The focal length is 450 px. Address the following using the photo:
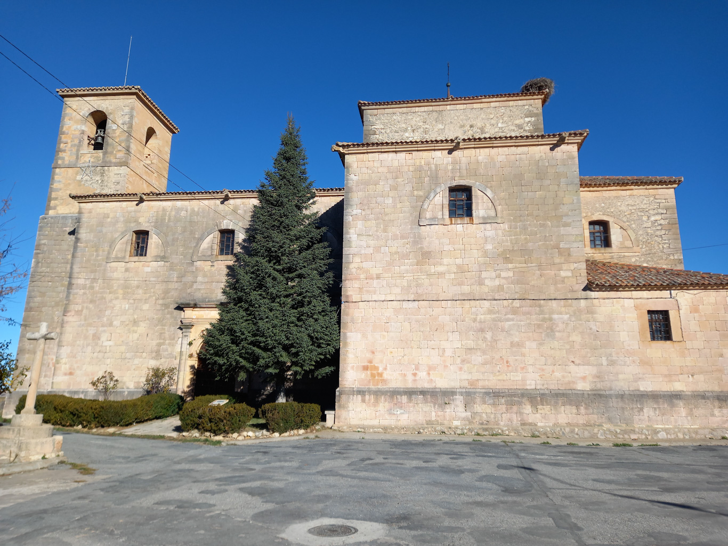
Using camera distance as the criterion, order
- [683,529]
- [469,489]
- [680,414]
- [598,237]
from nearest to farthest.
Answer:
[683,529], [469,489], [680,414], [598,237]

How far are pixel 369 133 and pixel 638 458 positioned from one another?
13.7 m

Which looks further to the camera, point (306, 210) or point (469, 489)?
point (306, 210)

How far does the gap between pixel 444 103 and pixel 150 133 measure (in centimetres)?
1668

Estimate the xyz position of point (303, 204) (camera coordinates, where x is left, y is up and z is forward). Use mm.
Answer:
(2373, 2697, 17844)

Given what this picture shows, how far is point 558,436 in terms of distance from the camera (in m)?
13.1

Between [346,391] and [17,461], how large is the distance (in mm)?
8283

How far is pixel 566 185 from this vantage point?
49.5 feet

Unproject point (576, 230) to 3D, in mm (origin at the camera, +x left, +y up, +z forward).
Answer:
(-6875, 1377, 14688)

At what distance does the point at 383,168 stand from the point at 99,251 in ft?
44.3

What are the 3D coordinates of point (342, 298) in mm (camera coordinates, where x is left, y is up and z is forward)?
(718, -833, 15133)

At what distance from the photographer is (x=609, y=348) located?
1380cm

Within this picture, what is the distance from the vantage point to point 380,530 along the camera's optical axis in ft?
16.9

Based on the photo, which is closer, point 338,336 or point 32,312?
point 338,336

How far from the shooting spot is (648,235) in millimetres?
17766

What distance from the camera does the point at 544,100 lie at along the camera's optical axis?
1739 cm

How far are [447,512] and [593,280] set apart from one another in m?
10.8

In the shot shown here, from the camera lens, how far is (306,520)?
5512 millimetres

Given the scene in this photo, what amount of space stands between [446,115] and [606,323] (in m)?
9.56

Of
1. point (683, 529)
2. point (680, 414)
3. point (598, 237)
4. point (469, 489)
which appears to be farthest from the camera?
point (598, 237)

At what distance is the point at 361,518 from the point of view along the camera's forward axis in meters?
5.59

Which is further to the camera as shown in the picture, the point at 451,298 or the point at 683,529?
the point at 451,298

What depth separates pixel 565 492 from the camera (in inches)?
275
